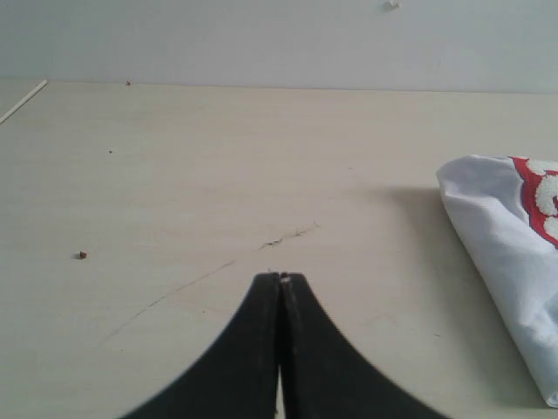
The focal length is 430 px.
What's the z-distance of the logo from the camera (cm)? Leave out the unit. 39.4
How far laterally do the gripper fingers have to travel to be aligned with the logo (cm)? right 23.6
